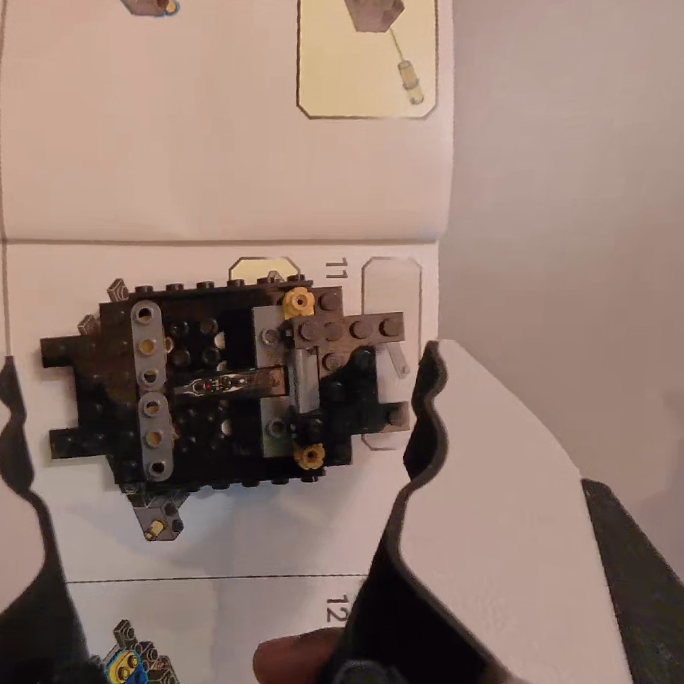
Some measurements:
Estimate the distance from the camera to point 227,223.
(A) 8.7cm
(B) 26.8cm
(C) 15.3cm
C
depth of point 452,169
(A) 17.1cm
(B) 9.1cm
(C) 4.8cm
(D) 2.6cm
A
Find the distance between point 391,356 and the camera.
(A) 9.1cm
(B) 52.4cm
(C) 29.2cm
(D) 16.3cm
D
distance camera point 147,499
(A) 14.1cm
(B) 25.3cm
A
Judging from the image, how far is point 452,169 from point 227,223?
(A) 2.4cm
(B) 3.4cm
(C) 6.6cm
(D) 4.7cm
C
Point 5,501 further away than point 664,473?
(A) Yes
(B) No
B
depth from camera for point 514,483
(A) 5.6cm
(B) 9.0cm
B
Could you work out the distance between point 5,501 and point 664,473?
(A) 28.5cm
(B) 18.2cm
(C) 44.7cm
B
